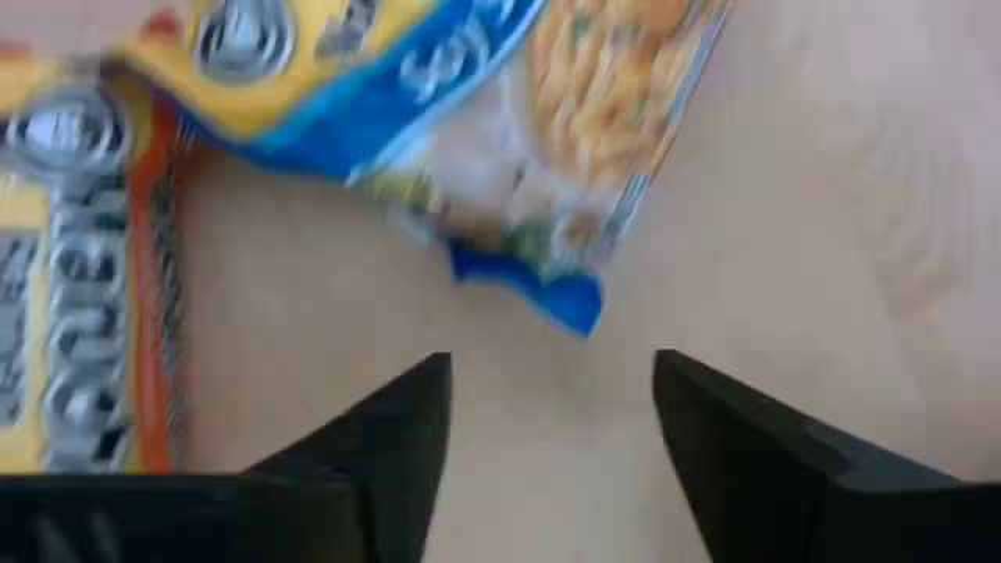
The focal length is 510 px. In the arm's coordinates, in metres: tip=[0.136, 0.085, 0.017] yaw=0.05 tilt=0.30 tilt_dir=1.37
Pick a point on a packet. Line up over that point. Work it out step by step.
Packet: at (91, 138)
Spot straight below the gripper: (532, 343)
Gap right in the image ≈ -0.096 m
Gap up in the image ≈ 0.049 m
Image right, in the arm's axes = (cos(yaw), sin(yaw)) = (cos(0.05), sin(0.05)) = (0.999, 0.050)
Image up, in the arm's axes = (-sin(yaw), cos(yaw)) = (-0.050, 0.999)
Move = gap right × image right + gap up × image up = -0.096 × (0.999, 0.050) + 0.049 × (-0.050, 0.999) = (-0.098, 0.044) m
Target = tip + move = (0.136, 0.085) + (-0.098, 0.044) = (0.038, 0.129) m
Distance to move = √((-0.098)² + 0.044²) = 0.107 m
Lined up before moving (within 0.02 m)? 0.107 ≥ 0.02, so no
